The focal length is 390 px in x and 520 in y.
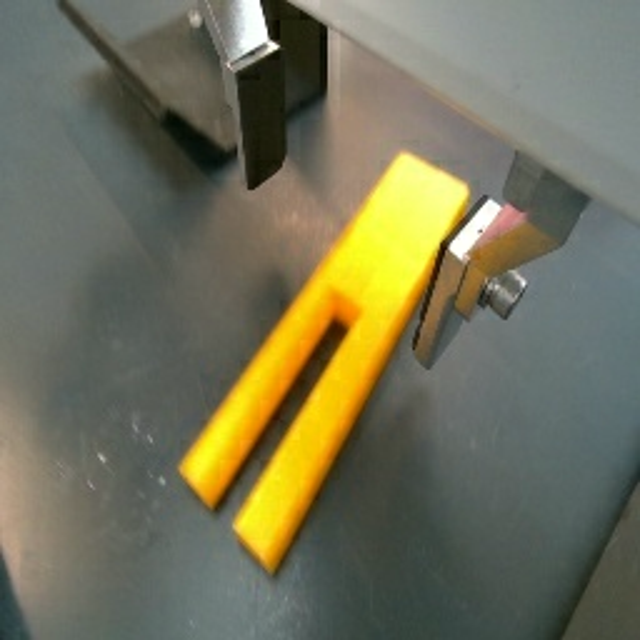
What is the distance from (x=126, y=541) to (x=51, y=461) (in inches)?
1.53

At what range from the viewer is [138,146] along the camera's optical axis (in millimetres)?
223

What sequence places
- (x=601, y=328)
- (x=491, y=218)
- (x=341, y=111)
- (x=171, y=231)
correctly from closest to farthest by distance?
1. (x=491, y=218)
2. (x=601, y=328)
3. (x=171, y=231)
4. (x=341, y=111)

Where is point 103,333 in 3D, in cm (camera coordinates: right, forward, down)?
(-8.9, 16.5, 0.4)

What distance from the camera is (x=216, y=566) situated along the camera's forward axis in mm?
125

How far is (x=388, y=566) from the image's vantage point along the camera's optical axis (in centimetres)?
12.5

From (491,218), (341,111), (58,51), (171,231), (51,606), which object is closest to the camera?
(491,218)

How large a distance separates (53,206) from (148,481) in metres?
0.131

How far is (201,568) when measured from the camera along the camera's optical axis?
125 mm

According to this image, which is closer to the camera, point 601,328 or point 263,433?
point 263,433

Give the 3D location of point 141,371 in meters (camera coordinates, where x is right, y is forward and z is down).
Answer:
(-0.069, 0.157, 0.015)

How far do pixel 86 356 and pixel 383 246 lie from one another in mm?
128

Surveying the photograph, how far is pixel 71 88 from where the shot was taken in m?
0.249

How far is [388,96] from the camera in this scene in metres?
0.244

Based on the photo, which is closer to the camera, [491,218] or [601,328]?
[491,218]

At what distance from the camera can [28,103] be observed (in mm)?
242

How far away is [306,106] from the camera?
0.784 feet

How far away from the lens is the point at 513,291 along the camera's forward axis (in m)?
0.096

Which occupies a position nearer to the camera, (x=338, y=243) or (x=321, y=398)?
(x=321, y=398)

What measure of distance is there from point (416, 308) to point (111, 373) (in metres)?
0.128

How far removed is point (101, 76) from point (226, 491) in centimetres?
23.2

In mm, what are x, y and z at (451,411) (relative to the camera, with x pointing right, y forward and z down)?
(53, 149, 25)

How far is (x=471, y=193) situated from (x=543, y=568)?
0.445 ft
